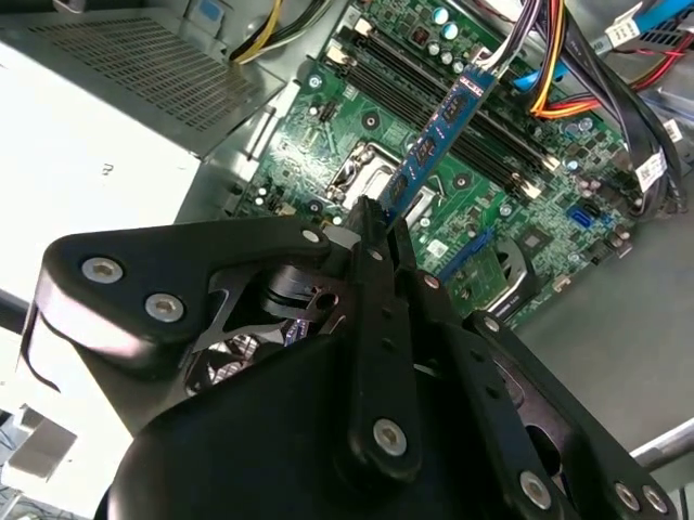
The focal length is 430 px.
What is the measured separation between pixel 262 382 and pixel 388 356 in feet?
0.081

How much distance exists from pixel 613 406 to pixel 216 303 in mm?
241

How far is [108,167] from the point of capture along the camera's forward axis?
0.160 m

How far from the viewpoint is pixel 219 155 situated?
18.6 cm

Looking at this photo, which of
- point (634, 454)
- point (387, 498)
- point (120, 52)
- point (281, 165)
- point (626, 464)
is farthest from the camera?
point (281, 165)

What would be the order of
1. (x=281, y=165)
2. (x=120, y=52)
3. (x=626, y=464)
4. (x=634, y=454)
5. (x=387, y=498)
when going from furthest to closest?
(x=281, y=165) → (x=634, y=454) → (x=120, y=52) → (x=626, y=464) → (x=387, y=498)

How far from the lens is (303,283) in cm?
11.3

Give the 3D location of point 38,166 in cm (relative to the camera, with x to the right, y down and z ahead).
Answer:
(-11.7, -3.5, 16.2)

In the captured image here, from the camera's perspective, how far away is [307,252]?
11.3cm

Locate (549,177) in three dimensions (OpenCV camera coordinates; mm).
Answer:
(129, -51, 272)

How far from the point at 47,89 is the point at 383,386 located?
6.04 inches

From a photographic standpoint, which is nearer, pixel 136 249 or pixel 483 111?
pixel 136 249

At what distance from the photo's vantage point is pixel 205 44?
253 millimetres

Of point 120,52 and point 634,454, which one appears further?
point 634,454

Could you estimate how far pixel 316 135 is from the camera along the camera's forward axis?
0.958 ft

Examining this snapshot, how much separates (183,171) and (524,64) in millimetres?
210

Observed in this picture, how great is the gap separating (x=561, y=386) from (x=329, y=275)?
6.6cm

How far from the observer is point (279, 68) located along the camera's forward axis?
0.920 ft

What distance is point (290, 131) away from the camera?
292 millimetres

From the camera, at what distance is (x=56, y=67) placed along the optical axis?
14.6 cm

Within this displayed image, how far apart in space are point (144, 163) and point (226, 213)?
0.597ft

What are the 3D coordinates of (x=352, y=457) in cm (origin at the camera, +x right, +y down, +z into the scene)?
(0.1, 2.9, 6.2)

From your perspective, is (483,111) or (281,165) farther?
(281,165)
